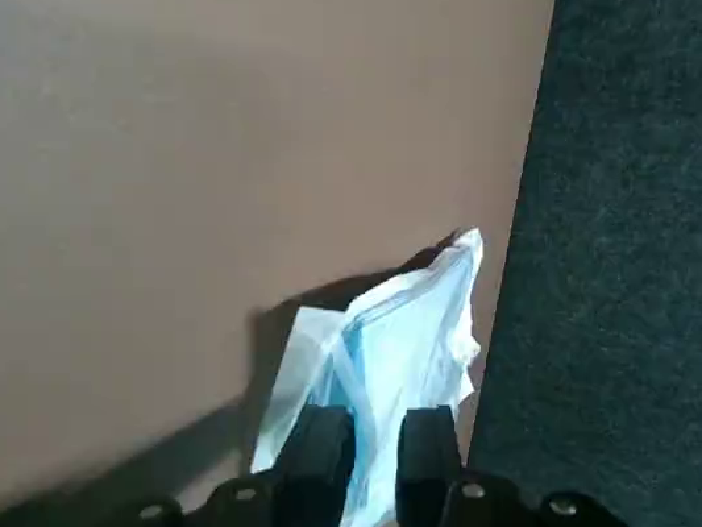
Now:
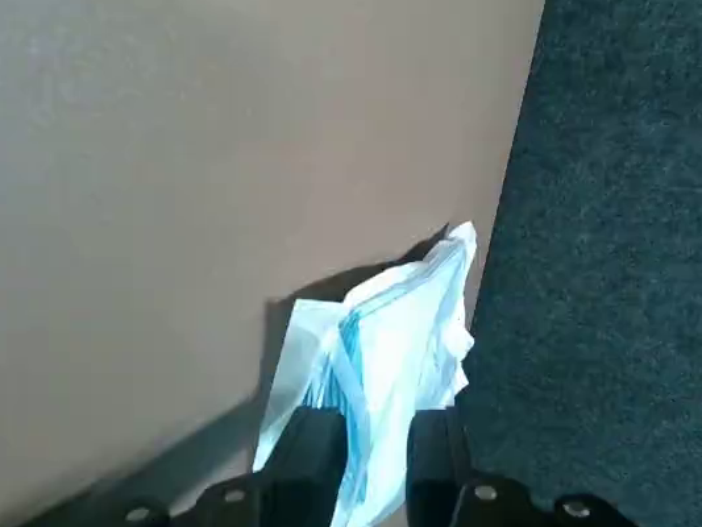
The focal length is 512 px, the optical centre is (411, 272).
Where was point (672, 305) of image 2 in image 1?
[695, 305]
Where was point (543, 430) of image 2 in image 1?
[568, 434]
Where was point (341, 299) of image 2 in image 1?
[345, 308]
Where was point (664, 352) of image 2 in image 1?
[689, 353]
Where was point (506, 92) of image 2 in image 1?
[514, 100]
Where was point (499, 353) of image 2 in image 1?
[522, 358]
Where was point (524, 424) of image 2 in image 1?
[549, 429]
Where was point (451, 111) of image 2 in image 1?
[452, 122]
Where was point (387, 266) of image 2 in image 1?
[390, 275]
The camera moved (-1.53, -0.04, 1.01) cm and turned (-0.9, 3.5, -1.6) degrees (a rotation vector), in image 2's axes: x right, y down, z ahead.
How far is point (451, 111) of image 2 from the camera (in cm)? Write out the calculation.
Same point in image 1: (452, 122)
Lens distortion: small
Corrected for the turn = (452, 122) rotated by (0.9, -3.5, 1.6) degrees = (425, 115)
Disparity in x = 425 - 451 = -26 px
Pixels from centre = 425 - 411 = 14 px
Depth = (focal length × move right - pixels from centre × move ahead) / disparity = (512 × (-1.53) - 14 × 1.01) / (-26) = (-783.36 - 14.14) / (-26) = -797.5 / (-26) = 30.7 cm
